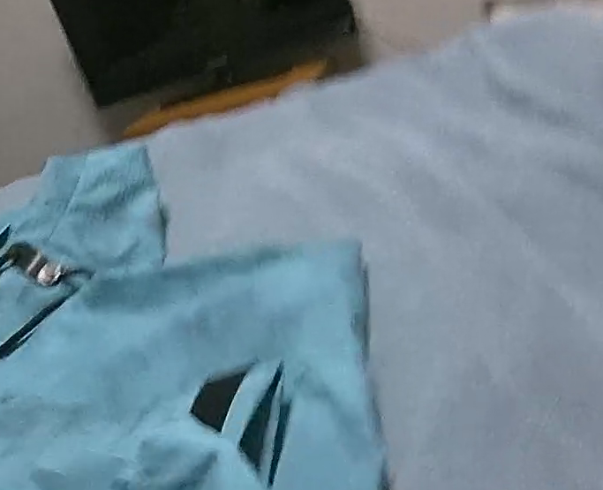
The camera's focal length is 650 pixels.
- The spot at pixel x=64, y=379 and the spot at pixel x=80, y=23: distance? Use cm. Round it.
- It comes to 185 cm.
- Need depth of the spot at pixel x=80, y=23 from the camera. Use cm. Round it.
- Approximately 196 cm.
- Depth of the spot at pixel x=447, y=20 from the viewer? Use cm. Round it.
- Somewhere near 196 cm.
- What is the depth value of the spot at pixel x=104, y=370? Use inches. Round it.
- I'd say 15 in.
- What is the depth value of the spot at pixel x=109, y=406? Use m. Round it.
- Roughly 0.35 m.
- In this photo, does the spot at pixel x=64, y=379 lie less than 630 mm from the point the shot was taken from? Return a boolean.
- true
